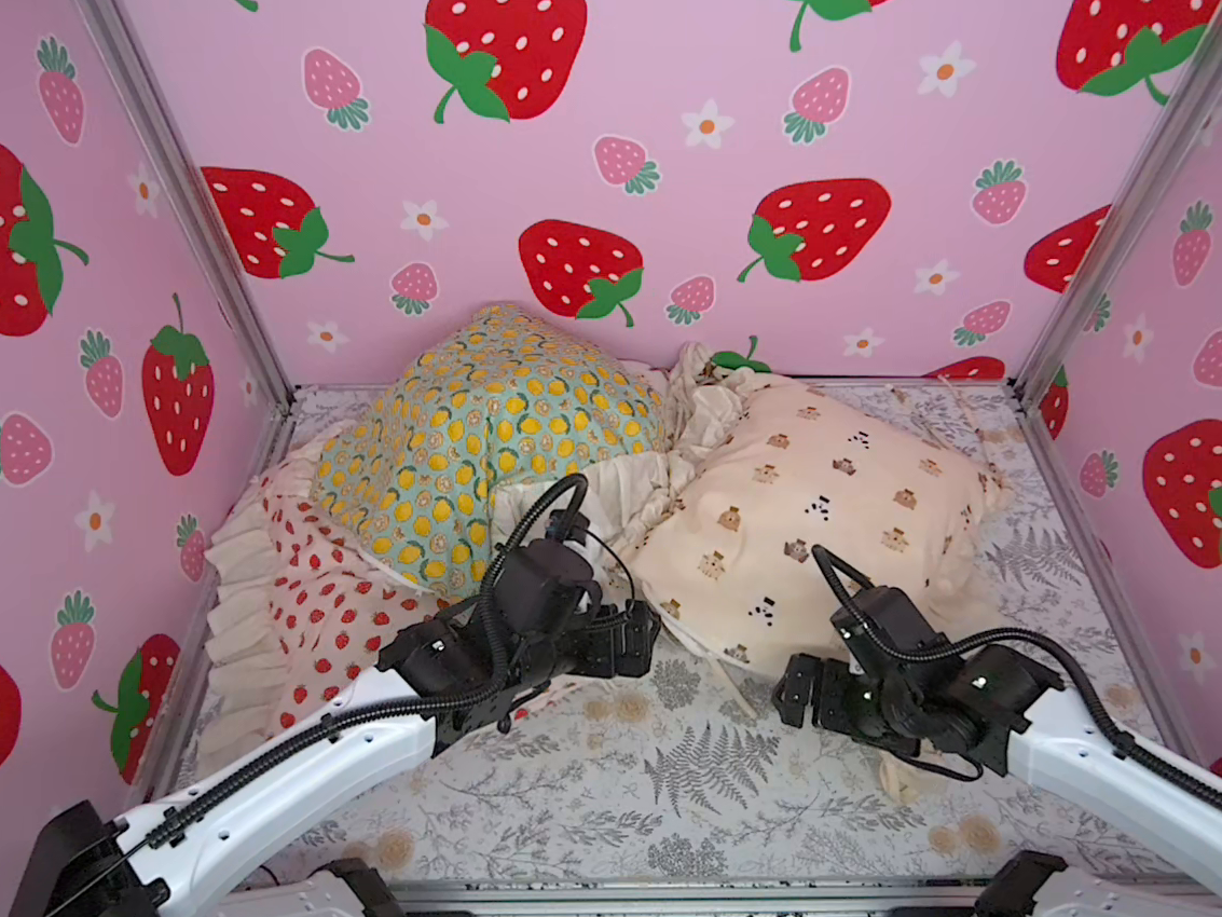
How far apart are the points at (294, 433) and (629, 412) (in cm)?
55.2
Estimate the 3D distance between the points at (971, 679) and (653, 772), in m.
0.407
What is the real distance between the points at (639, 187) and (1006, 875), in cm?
85.9
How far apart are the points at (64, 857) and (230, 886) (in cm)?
8.6
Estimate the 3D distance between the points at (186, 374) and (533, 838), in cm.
72.3
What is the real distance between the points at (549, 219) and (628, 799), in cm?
73.4
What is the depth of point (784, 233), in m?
1.092
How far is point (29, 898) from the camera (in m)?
0.425
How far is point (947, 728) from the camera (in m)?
0.573
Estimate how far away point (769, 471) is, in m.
0.969
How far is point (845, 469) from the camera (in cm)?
98.2
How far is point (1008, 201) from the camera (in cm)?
103.6
